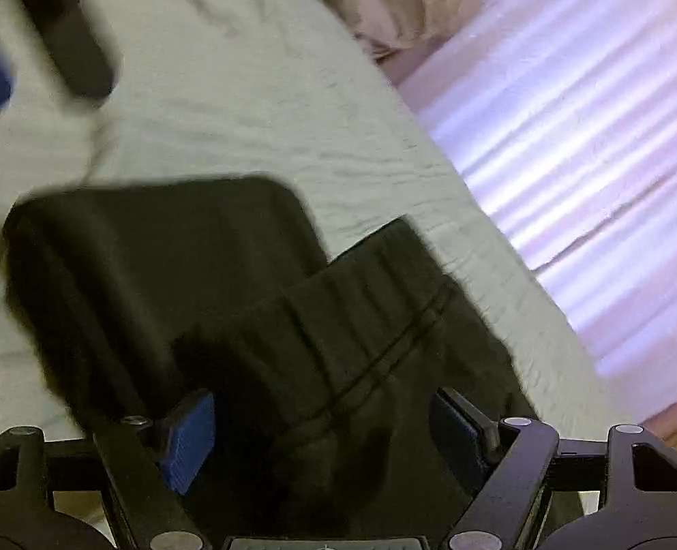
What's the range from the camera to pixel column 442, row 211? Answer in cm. 89.4
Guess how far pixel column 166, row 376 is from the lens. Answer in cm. 13.3
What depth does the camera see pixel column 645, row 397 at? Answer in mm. 1759
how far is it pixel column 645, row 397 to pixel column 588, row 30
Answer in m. 1.480
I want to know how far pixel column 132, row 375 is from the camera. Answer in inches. 5.2
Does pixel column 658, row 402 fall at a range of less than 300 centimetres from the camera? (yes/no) yes
